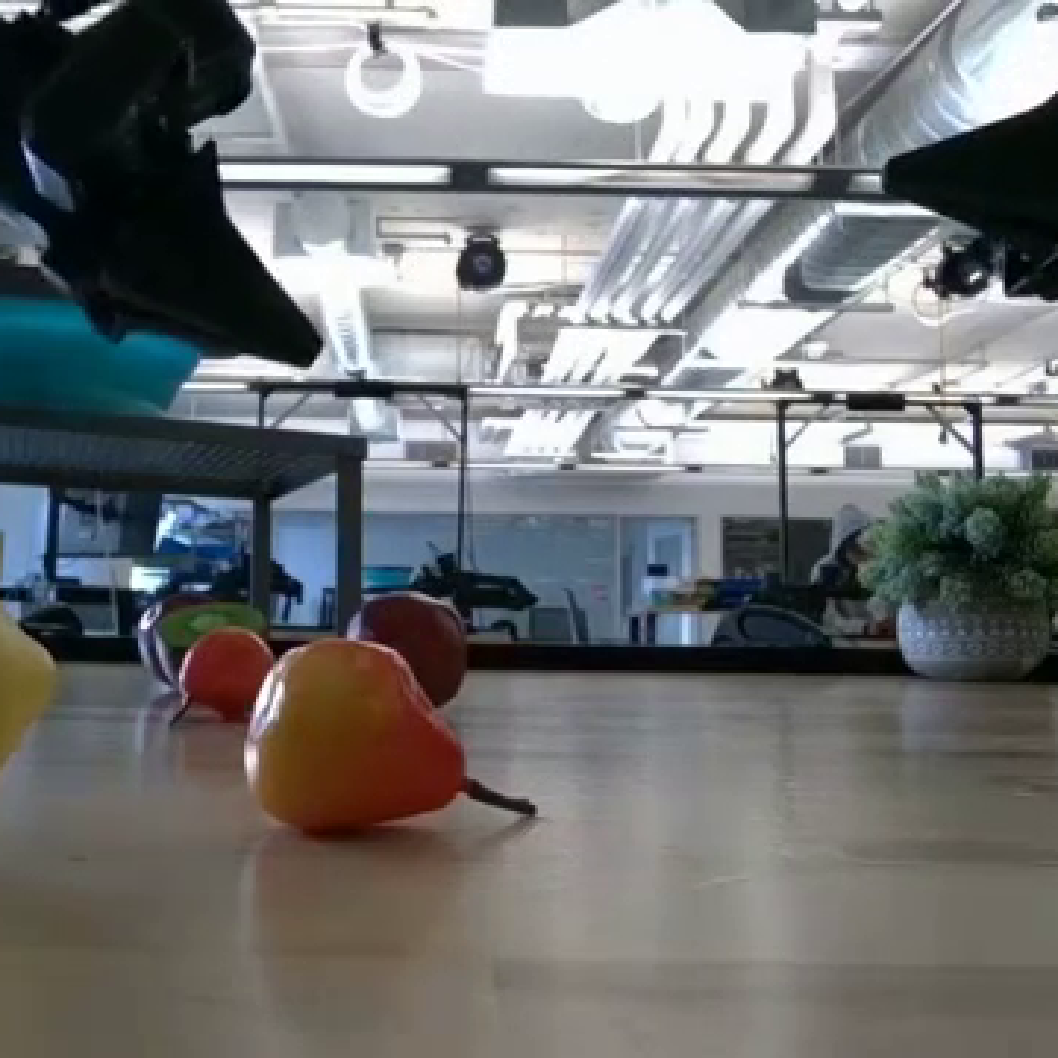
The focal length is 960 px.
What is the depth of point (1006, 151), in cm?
37.9
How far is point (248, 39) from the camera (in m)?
0.348
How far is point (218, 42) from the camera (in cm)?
33.6
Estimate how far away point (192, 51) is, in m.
0.275
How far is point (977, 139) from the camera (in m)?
0.383
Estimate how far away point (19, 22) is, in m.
0.321
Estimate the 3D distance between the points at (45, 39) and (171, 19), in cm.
9.2
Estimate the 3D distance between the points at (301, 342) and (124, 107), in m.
0.109
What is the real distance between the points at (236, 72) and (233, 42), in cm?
2.2
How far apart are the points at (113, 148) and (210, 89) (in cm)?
8.9
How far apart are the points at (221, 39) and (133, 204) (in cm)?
7.4
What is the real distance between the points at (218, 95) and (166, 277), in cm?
9.8
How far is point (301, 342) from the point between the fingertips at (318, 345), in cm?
1.1
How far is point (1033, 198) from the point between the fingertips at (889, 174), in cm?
5.5
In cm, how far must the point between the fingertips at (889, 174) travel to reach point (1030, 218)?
5.8
